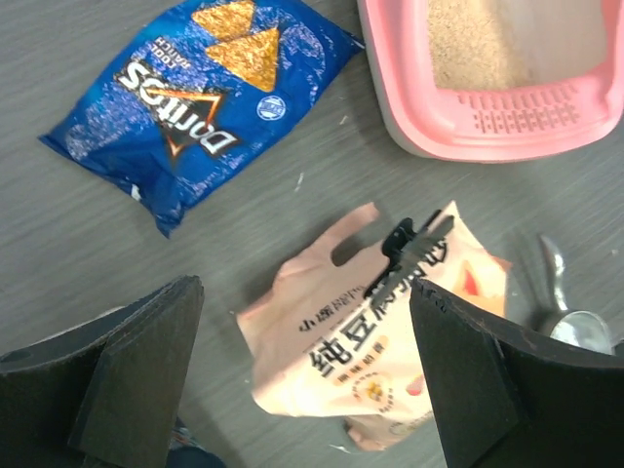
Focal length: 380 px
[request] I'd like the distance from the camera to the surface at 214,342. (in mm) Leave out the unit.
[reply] 398
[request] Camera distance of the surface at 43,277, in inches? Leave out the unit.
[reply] 14.7
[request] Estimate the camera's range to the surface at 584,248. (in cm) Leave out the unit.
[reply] 48.7
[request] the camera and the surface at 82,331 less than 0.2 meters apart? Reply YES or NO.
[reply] YES
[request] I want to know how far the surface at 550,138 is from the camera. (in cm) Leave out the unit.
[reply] 38.7
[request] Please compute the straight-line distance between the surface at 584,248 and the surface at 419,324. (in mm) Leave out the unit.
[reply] 471
